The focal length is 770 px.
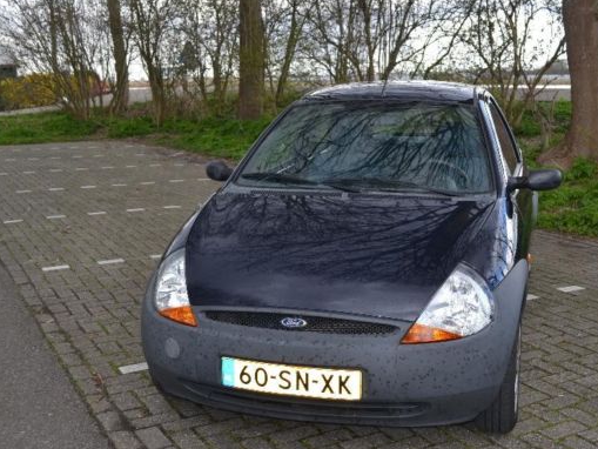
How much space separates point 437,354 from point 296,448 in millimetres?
815

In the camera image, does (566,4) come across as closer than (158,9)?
Yes

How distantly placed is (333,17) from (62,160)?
6066 millimetres

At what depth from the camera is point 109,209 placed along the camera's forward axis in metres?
9.59

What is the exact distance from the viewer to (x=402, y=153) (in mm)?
4354

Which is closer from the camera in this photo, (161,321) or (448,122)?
(161,321)

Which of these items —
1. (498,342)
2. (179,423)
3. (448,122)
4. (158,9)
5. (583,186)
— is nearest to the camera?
(498,342)

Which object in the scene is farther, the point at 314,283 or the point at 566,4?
the point at 566,4

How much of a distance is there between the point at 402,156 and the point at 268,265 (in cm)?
136

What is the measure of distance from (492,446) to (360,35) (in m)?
11.3

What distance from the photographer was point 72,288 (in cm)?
596

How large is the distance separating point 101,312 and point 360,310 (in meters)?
2.81

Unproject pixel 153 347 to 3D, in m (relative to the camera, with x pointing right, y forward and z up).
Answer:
(-0.63, 3.36, -0.53)

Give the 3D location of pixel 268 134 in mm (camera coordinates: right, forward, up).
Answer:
(-189, 4801, 562)

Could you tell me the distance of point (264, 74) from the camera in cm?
1668

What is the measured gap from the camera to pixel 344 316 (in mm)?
3020

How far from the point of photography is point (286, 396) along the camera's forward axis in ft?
10.1

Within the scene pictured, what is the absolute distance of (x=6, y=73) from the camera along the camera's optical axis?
31.6 m

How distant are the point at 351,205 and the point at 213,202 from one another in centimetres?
78

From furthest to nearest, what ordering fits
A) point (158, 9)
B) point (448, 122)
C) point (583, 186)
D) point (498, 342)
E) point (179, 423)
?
point (158, 9) → point (583, 186) → point (448, 122) → point (179, 423) → point (498, 342)

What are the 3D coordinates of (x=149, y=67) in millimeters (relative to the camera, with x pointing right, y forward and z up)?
(-3790, 19748, 3998)

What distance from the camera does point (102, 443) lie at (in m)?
3.44

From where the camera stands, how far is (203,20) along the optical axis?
1762 cm
